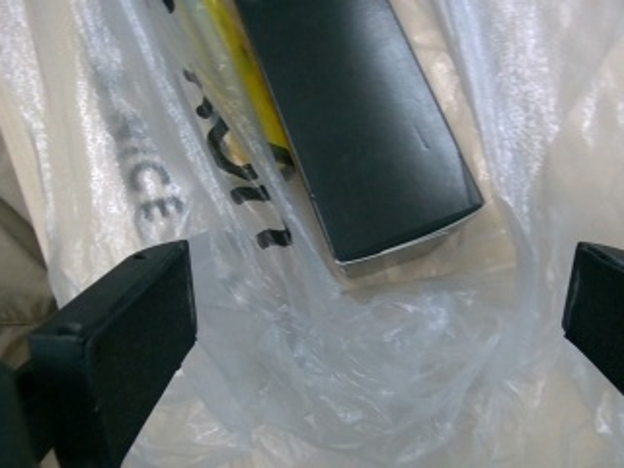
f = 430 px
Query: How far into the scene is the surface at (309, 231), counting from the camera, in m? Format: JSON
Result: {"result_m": 0.173}
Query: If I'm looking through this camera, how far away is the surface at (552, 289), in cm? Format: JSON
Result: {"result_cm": 16.5}
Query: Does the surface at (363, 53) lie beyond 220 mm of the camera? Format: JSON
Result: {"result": false}
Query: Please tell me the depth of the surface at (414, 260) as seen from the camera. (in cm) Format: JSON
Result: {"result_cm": 17.4}
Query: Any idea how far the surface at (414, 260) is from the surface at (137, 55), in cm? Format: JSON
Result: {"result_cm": 16.1}
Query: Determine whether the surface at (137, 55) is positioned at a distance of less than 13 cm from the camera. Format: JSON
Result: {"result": false}
